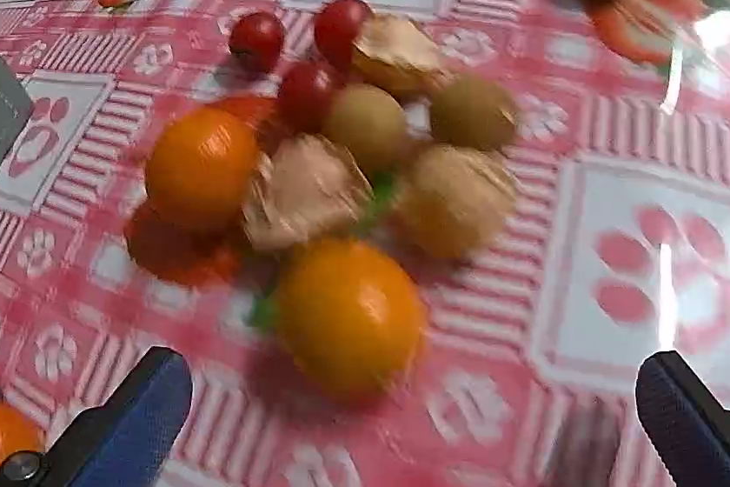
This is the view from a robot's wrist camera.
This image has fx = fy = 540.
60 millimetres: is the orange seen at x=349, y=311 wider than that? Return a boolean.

false

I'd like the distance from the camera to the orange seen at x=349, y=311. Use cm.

11.0 centimetres

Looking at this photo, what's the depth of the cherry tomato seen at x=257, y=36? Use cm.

18.0 centimetres

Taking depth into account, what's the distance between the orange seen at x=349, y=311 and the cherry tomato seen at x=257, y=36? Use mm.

115 millimetres

